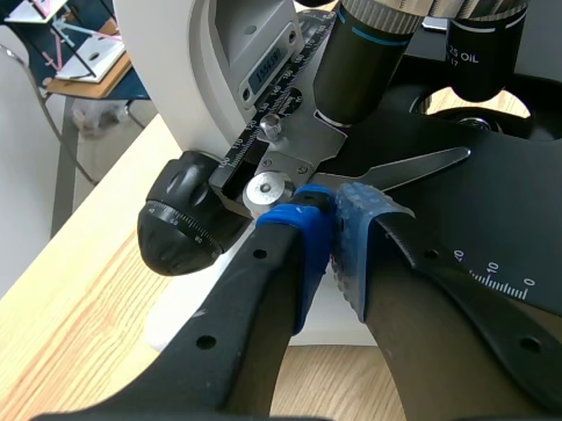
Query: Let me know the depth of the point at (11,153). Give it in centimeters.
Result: 127.5 centimeters
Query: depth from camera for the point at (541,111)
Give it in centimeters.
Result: 16.2 centimeters
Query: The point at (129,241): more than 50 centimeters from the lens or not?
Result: no
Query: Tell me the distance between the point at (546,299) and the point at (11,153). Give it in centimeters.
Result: 142.8 centimeters
